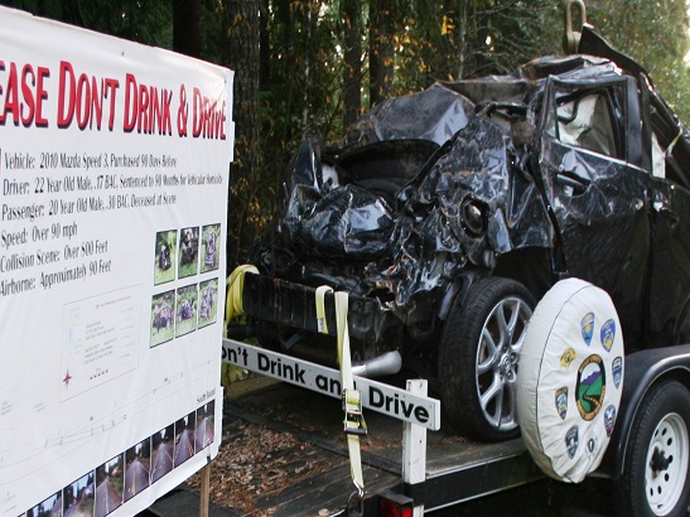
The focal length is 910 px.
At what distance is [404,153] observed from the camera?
5.34m

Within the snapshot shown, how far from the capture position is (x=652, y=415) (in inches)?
183

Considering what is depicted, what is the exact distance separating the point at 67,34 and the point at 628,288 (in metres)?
3.94

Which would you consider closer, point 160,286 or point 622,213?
point 160,286

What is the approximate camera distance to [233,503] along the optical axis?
11.8 ft

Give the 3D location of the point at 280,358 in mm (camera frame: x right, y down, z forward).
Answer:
(-308, 479, 4331)

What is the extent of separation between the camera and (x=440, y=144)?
516cm

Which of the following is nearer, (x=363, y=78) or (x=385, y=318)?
(x=385, y=318)

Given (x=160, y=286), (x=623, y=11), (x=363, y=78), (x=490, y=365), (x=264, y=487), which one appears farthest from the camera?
(x=623, y=11)

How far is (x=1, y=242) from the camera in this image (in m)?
2.13

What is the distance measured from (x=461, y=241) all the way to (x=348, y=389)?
1088 mm

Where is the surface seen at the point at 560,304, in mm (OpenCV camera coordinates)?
(978, 209, 4133)

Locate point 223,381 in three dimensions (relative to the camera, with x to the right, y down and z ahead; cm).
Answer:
(-70, 71, 523)

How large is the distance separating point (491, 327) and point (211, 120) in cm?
201

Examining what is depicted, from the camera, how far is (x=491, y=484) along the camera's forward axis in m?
4.12

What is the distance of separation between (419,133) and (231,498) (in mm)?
2573

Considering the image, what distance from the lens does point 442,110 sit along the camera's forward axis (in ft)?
17.7

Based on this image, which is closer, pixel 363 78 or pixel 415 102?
pixel 415 102

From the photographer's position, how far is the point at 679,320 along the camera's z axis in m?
5.81

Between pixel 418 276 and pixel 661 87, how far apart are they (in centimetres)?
1722

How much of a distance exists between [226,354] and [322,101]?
193 inches

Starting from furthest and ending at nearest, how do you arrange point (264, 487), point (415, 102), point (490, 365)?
1. point (415, 102)
2. point (490, 365)
3. point (264, 487)

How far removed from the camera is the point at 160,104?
2.81m
